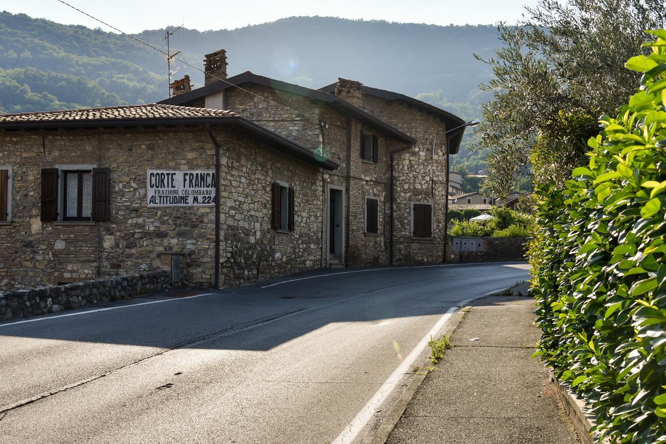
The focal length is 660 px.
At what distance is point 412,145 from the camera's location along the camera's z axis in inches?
1170

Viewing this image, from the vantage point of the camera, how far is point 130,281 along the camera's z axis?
46.5 ft

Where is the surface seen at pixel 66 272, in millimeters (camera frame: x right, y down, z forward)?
(-7281, 1371, 17969)

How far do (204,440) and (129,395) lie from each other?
155cm

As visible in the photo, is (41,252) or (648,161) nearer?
(648,161)

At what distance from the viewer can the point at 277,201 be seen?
2058 centimetres

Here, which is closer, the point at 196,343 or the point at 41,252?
the point at 196,343

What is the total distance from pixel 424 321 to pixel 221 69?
19.0 m

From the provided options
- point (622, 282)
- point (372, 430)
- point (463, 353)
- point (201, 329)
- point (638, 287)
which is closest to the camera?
point (638, 287)

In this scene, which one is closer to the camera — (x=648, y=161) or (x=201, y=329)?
(x=648, y=161)

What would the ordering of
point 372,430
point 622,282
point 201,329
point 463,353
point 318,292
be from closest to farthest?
point 622,282
point 372,430
point 463,353
point 201,329
point 318,292

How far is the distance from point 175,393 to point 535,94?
25.1 ft

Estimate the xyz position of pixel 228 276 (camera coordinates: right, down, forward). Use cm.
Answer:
(-278, 144, 1742)

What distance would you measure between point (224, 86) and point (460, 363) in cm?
1914

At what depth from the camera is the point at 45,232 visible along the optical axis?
714 inches

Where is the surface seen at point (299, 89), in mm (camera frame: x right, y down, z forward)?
(-1195, -4807, 23797)

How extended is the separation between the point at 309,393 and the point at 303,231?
1717 cm

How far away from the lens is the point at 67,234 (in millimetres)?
17984

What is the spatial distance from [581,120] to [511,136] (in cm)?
118

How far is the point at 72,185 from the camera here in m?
18.2

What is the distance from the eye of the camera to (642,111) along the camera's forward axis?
98.2 inches

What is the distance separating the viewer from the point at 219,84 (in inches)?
963

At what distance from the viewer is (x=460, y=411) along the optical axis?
5328 millimetres
